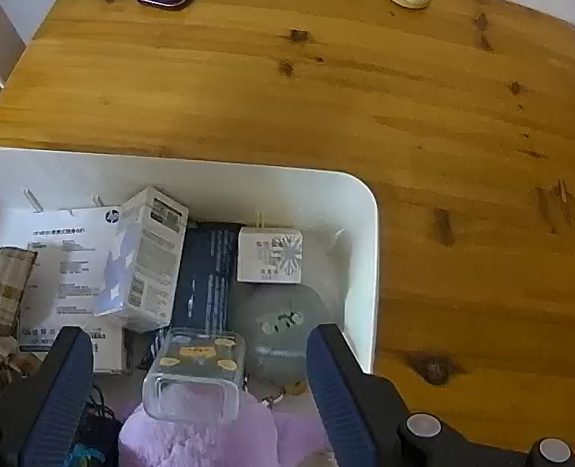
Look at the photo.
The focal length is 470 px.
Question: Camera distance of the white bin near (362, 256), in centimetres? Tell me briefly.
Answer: The estimated depth of the white bin near (362, 256) from the camera is 27.9 cm.

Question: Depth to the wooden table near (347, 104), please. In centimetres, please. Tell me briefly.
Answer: The wooden table near (347, 104) is at a depth of 40.0 cm.

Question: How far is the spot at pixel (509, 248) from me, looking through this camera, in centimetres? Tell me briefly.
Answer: In camera coordinates, the spot at pixel (509, 248) has a depth of 35.6 cm.

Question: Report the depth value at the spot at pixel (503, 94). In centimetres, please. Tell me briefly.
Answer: The spot at pixel (503, 94) has a depth from the camera of 42.4 cm.

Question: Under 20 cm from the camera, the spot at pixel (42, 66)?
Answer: Nope

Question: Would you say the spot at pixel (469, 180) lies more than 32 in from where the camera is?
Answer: Nope

